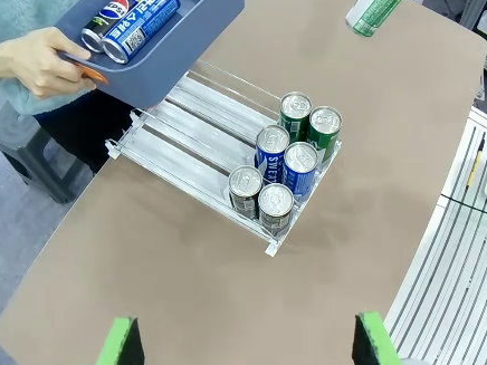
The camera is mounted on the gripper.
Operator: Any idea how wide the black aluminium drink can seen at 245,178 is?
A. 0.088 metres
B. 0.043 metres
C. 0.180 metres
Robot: B. 0.043 metres
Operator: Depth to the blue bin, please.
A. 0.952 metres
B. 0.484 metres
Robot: B. 0.484 metres
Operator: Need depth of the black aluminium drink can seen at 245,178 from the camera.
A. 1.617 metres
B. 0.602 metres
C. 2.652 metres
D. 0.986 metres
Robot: B. 0.602 metres
